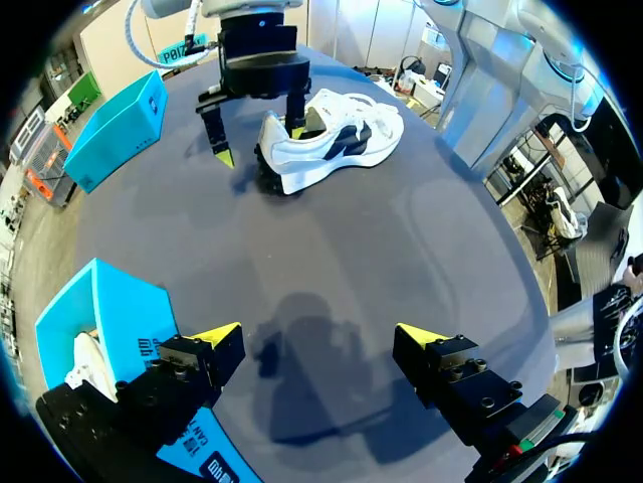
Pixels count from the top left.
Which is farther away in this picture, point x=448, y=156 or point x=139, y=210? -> point x=448, y=156
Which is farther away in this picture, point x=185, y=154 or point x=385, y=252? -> point x=185, y=154
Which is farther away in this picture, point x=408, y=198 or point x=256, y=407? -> point x=408, y=198
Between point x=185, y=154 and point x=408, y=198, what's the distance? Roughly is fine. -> 45 cm
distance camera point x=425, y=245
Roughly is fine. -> 30 cm
